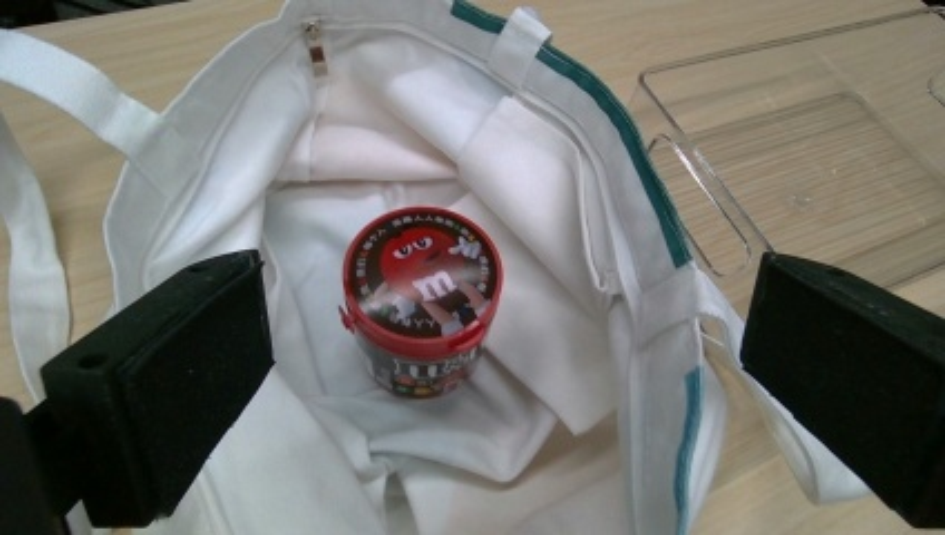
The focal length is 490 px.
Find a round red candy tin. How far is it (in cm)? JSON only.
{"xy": [422, 259], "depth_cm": 19.4}
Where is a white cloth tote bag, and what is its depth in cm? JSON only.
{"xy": [442, 112], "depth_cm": 28.0}
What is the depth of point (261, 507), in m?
0.17
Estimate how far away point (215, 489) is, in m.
0.17
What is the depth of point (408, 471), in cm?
21.2
